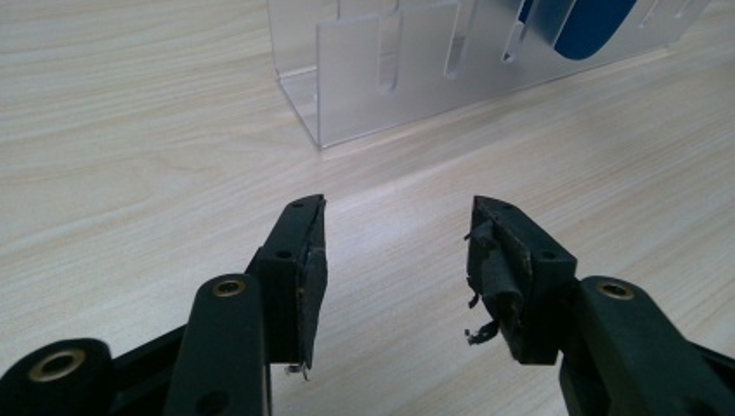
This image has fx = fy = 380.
Prompt: Work out whether the surface at 297,92 or the surface at 409,247 is the more distant one. Answer in JSON.
Response: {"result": "surface at 297,92"}

Prompt: If I'm looking through this camera, how far away is the surface at 85,103? Give it in mm. No need to be exact. Answer in JSON.
Response: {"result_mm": 201}

Prompt: How far is the surface at 404,125 from me, looking through this camera? Give it in mm. No need to be exact. Answer in JSON.
Response: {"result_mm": 211}

